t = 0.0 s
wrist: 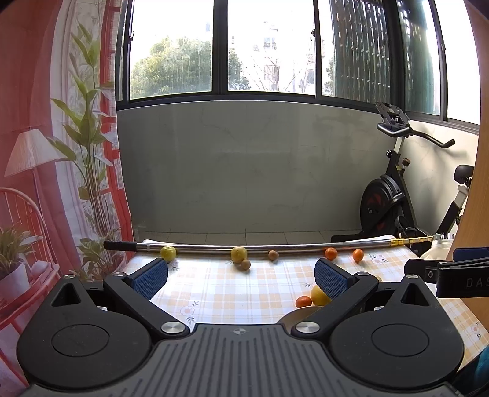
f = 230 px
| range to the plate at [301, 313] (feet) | 1.4 |
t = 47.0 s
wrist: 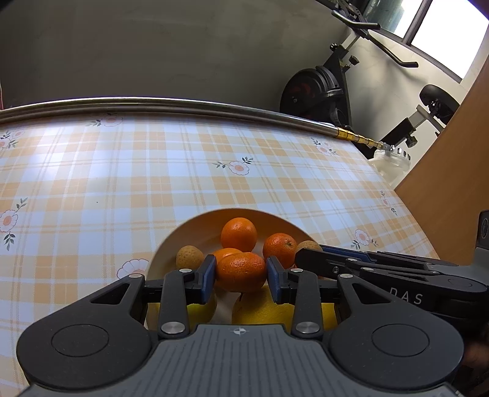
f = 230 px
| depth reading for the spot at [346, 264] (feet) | 0.5 |
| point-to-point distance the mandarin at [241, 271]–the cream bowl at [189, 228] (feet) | 0.3 |
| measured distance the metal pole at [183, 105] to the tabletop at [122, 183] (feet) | 0.7 |
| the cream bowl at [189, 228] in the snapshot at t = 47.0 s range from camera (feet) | 0.7 |
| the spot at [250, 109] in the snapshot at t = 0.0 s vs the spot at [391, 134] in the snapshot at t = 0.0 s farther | spot at [250, 109] in the snapshot at t = 0.0 s |
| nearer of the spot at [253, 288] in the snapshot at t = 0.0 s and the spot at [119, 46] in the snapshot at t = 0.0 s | spot at [253, 288] in the snapshot at t = 0.0 s |
